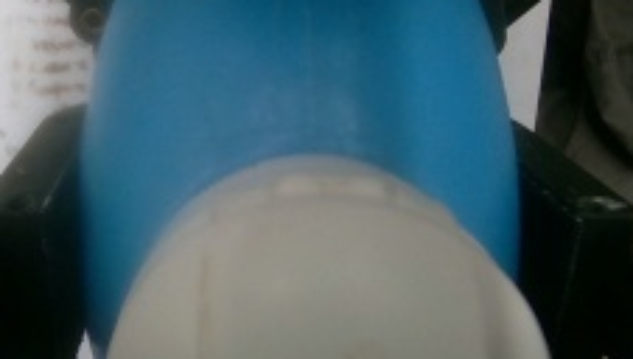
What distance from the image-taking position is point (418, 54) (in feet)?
0.221

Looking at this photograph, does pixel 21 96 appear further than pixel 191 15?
Yes

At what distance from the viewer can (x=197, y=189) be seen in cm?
5.9

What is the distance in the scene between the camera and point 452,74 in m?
0.069

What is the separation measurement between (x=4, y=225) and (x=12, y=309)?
0.011m

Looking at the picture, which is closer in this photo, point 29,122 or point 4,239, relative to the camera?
point 4,239

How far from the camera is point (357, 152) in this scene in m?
0.061

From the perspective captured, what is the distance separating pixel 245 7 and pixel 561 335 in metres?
0.058

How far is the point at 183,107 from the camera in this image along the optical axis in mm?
62

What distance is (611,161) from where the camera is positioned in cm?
43.9

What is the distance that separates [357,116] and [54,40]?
0.273 meters

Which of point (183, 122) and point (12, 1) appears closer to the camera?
point (183, 122)

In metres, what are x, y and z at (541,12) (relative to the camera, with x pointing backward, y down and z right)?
(-0.309, -0.081, 0.108)

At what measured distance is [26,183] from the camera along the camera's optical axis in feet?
0.227

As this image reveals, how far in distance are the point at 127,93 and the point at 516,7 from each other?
7.7 cm

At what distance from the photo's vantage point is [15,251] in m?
0.065

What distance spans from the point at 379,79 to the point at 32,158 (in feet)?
0.150

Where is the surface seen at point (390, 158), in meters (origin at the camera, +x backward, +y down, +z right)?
(-0.063, -0.002, 0.007)

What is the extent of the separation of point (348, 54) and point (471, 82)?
16 mm

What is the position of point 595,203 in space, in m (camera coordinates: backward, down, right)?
(-0.081, 0.003, 0.033)

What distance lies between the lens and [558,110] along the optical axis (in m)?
0.454

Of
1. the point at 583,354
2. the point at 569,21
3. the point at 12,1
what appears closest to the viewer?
the point at 583,354

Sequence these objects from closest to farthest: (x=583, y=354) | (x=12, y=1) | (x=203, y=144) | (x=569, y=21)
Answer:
1. (x=203, y=144)
2. (x=583, y=354)
3. (x=12, y=1)
4. (x=569, y=21)
